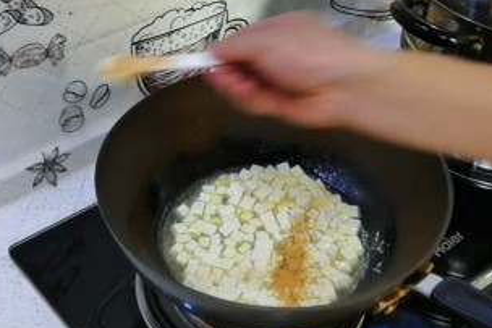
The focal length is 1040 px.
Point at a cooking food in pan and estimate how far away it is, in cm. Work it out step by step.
Position in the image: (266, 238)
Edge pixels: (164, 228), (364, 251)
Size in pixels = sqrt((364 - 164)^2 + (251 - 228)^2) = 201 px
Real size ≈ 18.3 cm
Depth = focal length * real size / size in pixels = 1040 * 18.3 / 201 = 94.7 cm
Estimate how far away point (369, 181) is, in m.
1.019
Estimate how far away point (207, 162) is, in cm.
102.5
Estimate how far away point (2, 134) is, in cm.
96.5
